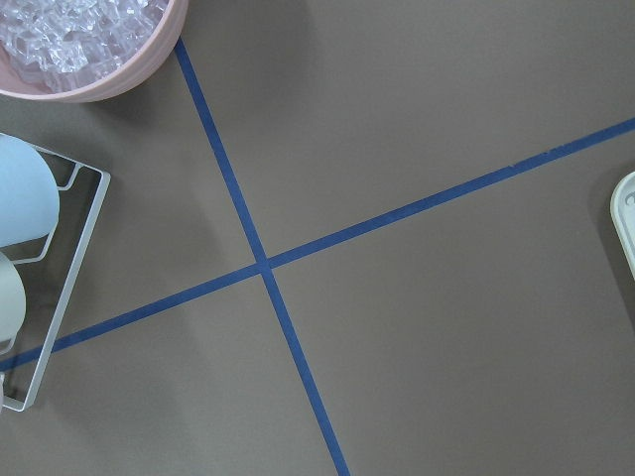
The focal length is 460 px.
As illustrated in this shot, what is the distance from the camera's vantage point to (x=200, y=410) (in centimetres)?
41.2

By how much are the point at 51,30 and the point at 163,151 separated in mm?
120

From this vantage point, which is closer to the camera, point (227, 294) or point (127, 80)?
point (127, 80)

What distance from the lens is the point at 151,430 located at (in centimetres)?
41.4

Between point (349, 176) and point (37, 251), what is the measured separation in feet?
0.929

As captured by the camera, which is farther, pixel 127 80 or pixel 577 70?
pixel 577 70

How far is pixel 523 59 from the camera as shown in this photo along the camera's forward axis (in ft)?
1.303

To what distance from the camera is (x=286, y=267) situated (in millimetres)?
407

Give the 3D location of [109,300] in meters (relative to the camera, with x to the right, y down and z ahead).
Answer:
(-0.186, 0.054, 0.411)

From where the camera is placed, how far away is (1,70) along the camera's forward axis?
35.2 centimetres

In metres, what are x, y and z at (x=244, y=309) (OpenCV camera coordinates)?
(-0.065, 0.061, 0.409)

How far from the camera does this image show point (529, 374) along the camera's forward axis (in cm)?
40.3

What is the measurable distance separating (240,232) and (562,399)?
31.8 cm

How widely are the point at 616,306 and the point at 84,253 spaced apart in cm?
47.0

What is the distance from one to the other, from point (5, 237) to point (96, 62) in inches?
5.72

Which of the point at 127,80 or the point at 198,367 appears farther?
the point at 198,367

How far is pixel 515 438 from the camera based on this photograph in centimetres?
40.5

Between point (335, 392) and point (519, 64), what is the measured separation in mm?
327

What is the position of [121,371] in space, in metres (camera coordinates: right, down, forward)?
(-0.176, 0.117, 0.413)

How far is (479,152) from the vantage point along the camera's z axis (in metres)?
0.400

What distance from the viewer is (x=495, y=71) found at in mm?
398
